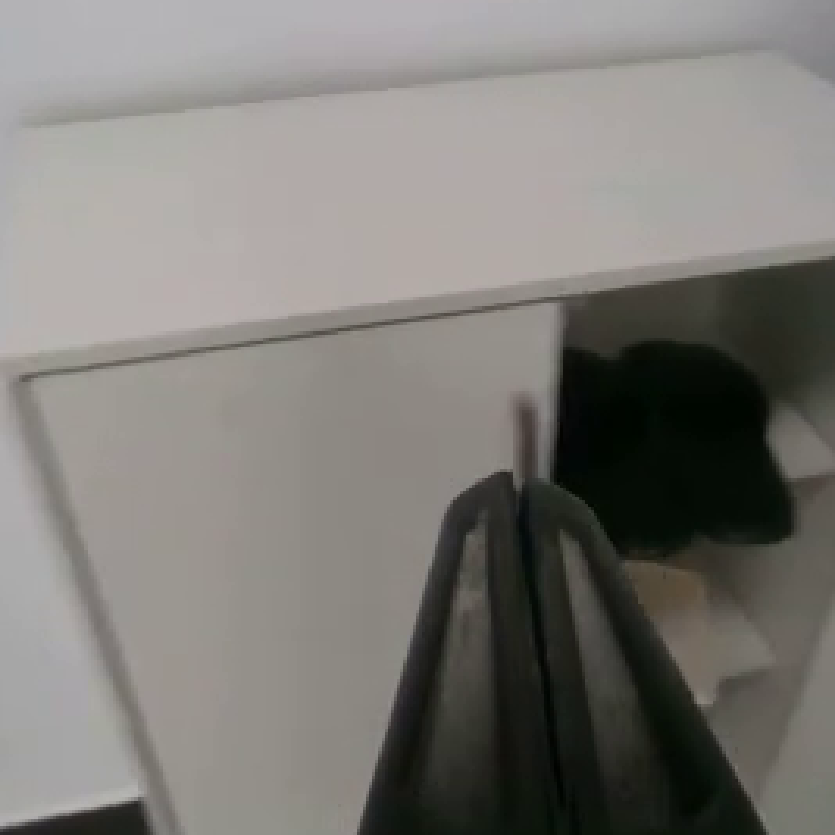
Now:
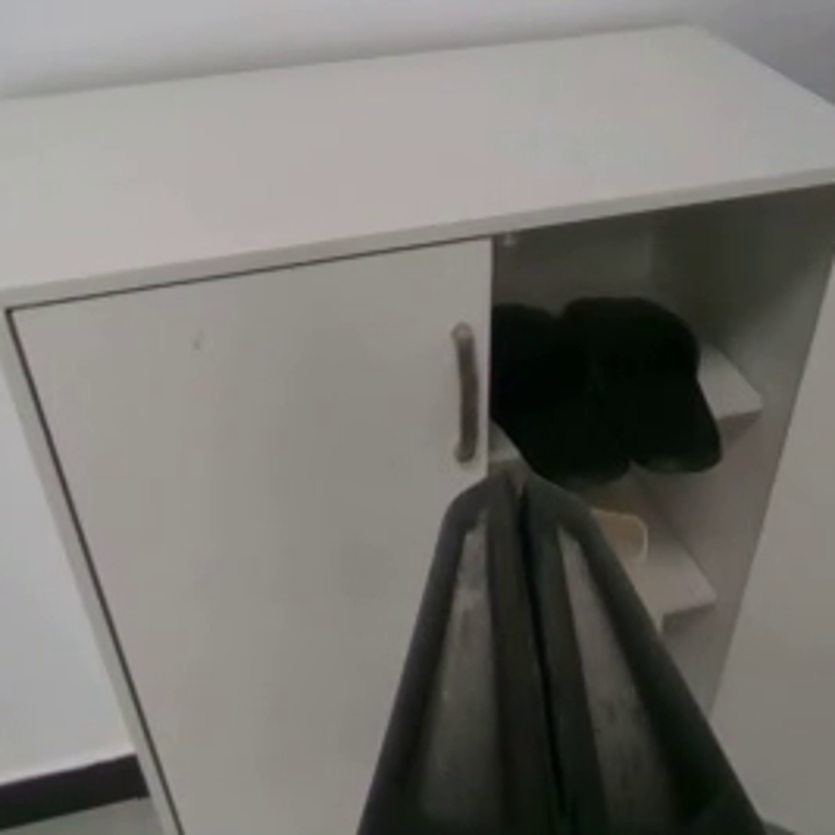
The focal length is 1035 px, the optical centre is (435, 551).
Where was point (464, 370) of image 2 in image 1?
[524, 440]
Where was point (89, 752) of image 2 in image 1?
[94, 796]
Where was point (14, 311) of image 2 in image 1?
[31, 378]
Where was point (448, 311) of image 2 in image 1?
[509, 378]
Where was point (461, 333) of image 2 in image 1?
[523, 401]
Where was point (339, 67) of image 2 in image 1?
[390, 95]
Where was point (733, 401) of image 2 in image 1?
[806, 462]
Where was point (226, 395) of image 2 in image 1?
[259, 466]
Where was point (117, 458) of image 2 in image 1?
[137, 532]
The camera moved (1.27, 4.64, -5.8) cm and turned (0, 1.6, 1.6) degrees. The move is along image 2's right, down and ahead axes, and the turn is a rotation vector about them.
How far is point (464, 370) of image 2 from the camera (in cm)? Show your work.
In image 1: (524, 440)
Lens distortion: small
Without the rotation = (524, 440) rotated by (0, -1.6, -1.6) degrees = (492, 438)
Disparity in y = 438 - 370 = 68 px
Pixels from centre = 438 - 551 = -113 px
Depth = (focal length · move down - pixels from centre · move ahead) / disparity = (1035 · 4.64 - (-113) · (-5.8)) / 68 = (4802.4 - 655.4) / 68 = 4147 / 68 = 61.0 cm
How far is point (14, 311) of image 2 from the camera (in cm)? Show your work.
In image 1: (31, 378)
Lens distortion: small
Without the rotation = (31, 378) rotated by (0, -1.6, -1.6) degrees = (-7, 388)
Disparity in y = 388 - 311 = 77 px
Pixels from centre = 388 - 551 = -163 px
Depth = (focal length · move down - pixels from centre · move ahead) / disparity = (1035 · 4.64 - (-163) · (-5.8)) / 77 = (4802.4 - 945.4) / 77 = 3857 / 77 = 50.1 cm
